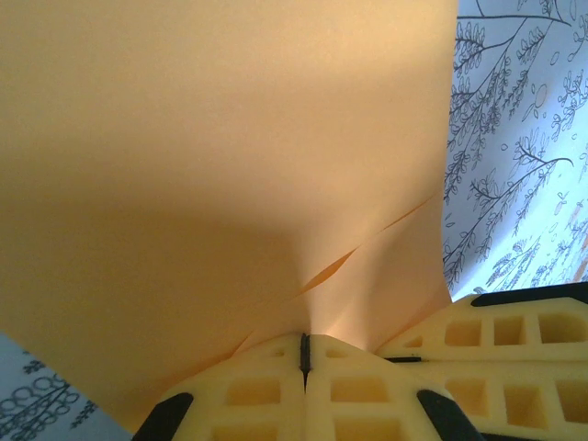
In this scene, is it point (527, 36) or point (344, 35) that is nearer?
point (344, 35)

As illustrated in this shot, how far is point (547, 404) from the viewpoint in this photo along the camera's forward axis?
0.253 ft

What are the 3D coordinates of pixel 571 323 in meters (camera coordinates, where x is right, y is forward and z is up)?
(0.071, 0.092, -0.027)

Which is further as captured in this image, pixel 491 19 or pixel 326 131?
pixel 491 19

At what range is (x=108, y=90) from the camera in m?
0.049

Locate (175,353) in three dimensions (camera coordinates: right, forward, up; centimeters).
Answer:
(-2.4, 7.0, -2.6)

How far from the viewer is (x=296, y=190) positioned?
75 mm

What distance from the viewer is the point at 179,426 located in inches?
2.16

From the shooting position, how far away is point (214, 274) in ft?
0.229

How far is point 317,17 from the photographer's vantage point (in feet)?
0.215

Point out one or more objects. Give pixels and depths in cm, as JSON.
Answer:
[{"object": "orange paper", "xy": [230, 166], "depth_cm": 6.4}]

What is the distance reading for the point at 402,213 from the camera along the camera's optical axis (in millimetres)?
102

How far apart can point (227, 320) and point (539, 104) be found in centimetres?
14.3

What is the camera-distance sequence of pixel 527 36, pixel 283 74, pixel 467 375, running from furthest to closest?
pixel 527 36 → pixel 467 375 → pixel 283 74

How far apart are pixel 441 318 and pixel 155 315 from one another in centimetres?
8.6

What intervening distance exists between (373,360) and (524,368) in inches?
1.62

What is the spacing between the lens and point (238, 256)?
0.072 meters

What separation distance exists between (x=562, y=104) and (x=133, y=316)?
183 millimetres
